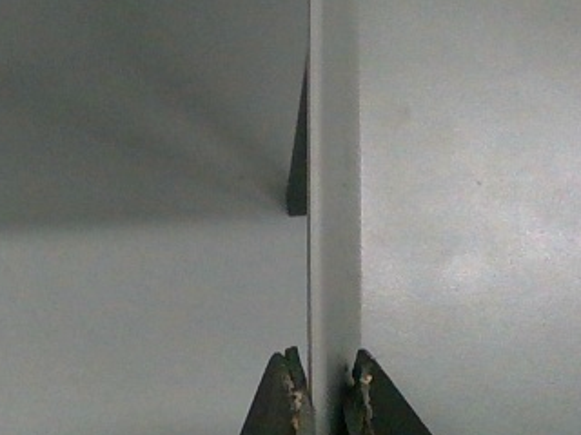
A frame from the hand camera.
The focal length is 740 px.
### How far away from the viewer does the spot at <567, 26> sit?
11.6 centimeters

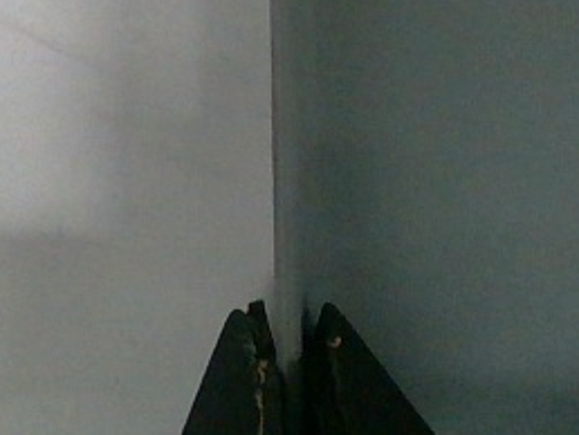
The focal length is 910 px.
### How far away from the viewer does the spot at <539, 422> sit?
11.6 centimeters

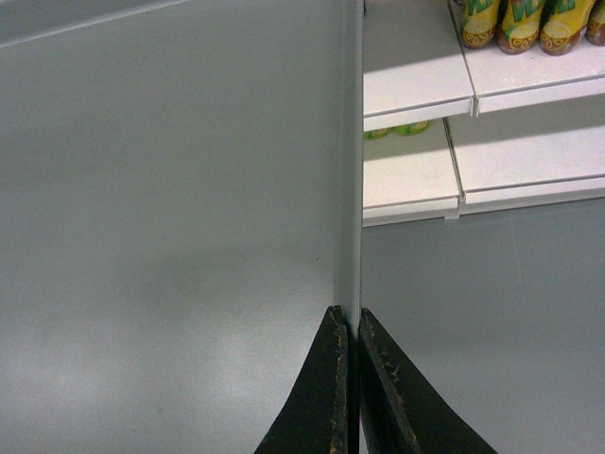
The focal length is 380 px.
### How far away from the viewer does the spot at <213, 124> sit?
14.1 centimeters

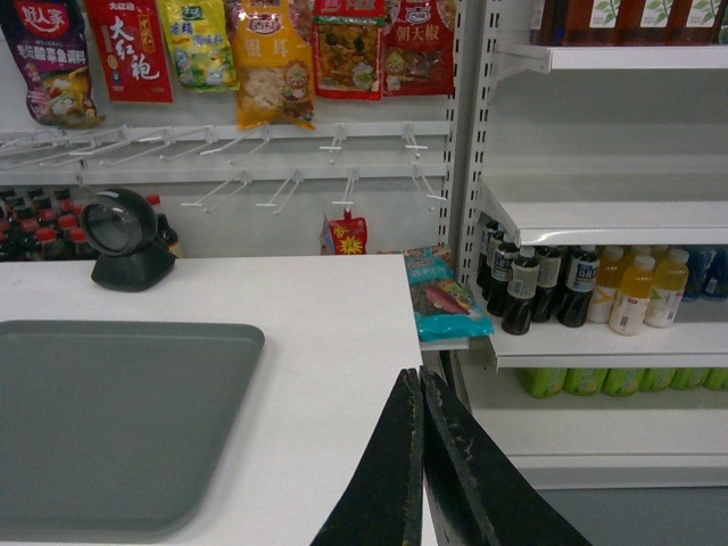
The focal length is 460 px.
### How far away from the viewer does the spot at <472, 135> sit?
106.4 centimeters

